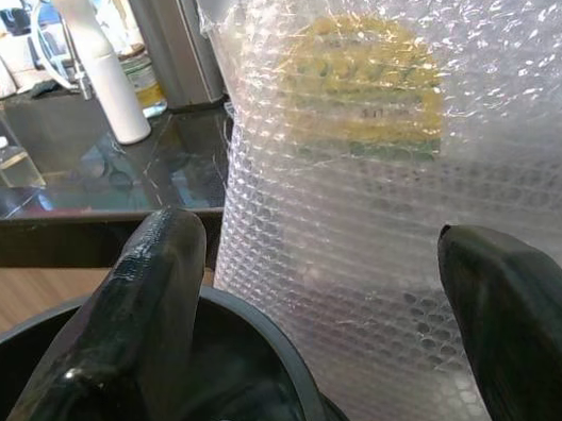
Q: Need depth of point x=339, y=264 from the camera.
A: 23.7 centimeters
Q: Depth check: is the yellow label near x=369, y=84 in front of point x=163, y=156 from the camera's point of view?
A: Yes
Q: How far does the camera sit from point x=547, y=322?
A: 6.3 centimeters
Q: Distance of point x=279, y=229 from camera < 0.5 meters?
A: Yes
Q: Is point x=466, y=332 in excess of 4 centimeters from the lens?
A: Yes
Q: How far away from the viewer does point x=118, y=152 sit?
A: 67.7 centimeters
